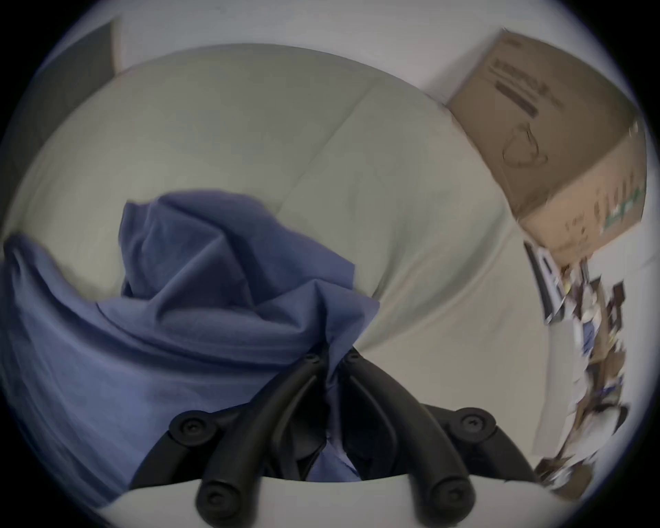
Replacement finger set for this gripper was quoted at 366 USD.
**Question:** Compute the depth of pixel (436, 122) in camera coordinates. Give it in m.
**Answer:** Pixel (436, 122) sits about 0.309 m away.

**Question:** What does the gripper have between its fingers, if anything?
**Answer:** Blue fabric

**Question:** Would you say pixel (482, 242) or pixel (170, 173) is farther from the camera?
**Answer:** I think pixel (482, 242).

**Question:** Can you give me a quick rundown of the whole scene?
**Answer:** A black two-fingered gripper is over a pale greenish cloth-covered surface, with a rumpled blue fabric on the left and between the fingers. A cardboard box sits at the upper right, with a pile of mixed clutter below it. The view is a fisheye with dark corners.

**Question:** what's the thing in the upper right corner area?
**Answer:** A cardboard box

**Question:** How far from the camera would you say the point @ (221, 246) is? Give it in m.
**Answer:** Around 0.102 m.

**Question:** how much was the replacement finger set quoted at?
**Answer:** 366 USD

